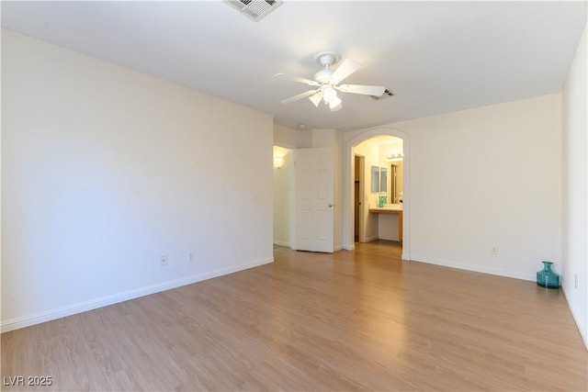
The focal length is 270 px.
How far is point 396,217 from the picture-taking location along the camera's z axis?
6.86 metres

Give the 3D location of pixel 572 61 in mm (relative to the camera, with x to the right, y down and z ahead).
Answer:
(2767, -1331, 2668)

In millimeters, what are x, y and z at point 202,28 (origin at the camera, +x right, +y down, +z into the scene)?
(-747, -1374, 2197)

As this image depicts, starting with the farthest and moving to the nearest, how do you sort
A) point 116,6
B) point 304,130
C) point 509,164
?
point 304,130 > point 509,164 > point 116,6

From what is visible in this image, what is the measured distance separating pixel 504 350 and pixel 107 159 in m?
3.98

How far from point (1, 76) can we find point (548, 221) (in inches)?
244

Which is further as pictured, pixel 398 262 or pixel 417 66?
pixel 398 262

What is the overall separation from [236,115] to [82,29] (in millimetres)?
2021

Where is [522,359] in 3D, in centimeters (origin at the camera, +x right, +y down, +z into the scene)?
(164, 117, 193)

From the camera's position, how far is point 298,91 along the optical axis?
3.47 metres

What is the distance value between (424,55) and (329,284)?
2.79 meters

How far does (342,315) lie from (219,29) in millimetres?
2791

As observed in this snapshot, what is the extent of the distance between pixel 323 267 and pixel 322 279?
0.61 meters

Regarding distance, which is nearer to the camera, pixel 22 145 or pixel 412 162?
pixel 22 145

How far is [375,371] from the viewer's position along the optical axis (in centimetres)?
181

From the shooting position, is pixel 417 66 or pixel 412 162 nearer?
pixel 417 66

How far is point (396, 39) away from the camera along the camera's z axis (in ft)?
7.55

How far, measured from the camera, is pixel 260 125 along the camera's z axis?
4.44m

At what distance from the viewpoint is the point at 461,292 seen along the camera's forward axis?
10.6 feet

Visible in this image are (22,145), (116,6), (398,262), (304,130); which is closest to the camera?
(116,6)

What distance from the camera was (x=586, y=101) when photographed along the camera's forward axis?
6.93 ft

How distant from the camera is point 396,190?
24.7ft

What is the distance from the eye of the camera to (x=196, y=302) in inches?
115
